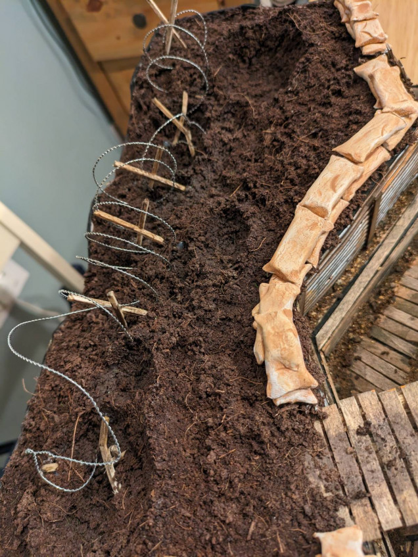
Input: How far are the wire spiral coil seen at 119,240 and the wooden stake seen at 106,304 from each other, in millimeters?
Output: 73 millimeters
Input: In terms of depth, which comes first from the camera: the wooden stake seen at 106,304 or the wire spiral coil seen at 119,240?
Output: the wooden stake
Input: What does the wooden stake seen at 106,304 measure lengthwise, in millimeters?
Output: 48 millimeters
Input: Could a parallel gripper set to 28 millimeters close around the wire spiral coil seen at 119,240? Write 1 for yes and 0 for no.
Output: 0
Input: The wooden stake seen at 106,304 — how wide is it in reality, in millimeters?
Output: 4 millimeters
